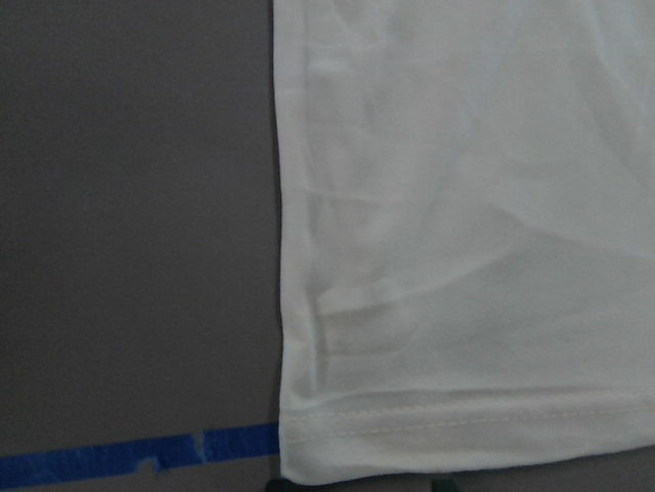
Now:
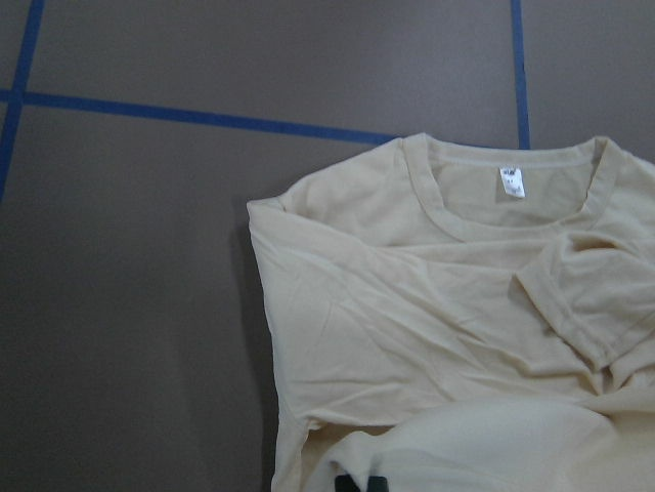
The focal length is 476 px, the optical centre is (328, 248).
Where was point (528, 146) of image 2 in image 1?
out of view
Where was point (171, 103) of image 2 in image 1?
out of view
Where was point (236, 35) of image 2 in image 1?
out of view
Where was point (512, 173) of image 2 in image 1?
out of view
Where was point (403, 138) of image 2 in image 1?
out of view
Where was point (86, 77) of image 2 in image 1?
out of view
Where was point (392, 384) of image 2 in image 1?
out of view
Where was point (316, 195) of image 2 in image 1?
out of view
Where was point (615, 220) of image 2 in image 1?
out of view
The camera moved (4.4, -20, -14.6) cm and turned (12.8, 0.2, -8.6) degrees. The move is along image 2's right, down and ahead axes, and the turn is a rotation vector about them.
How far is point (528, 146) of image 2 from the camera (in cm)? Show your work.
Match in image 1: out of view, so can't triangulate
Depth by eye ≈ 40.5 cm
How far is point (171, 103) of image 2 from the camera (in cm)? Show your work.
Match in image 1: out of view, so can't triangulate
Depth by eye ≈ 36.9 cm
